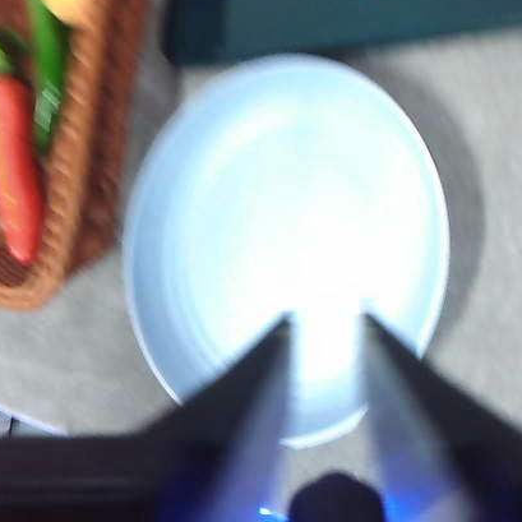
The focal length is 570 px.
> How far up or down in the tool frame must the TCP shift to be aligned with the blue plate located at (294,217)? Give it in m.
You'd move 0.045 meters down.
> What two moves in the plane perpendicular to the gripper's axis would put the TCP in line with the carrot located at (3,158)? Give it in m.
Go 0.218 meters left and 0.034 meters down.
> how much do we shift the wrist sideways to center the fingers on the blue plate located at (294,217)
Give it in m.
Something like 0.019 meters left.
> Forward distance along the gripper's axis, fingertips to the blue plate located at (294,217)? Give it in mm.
193 millimeters.
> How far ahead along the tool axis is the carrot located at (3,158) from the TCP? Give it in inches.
Estimated 10.7 inches.
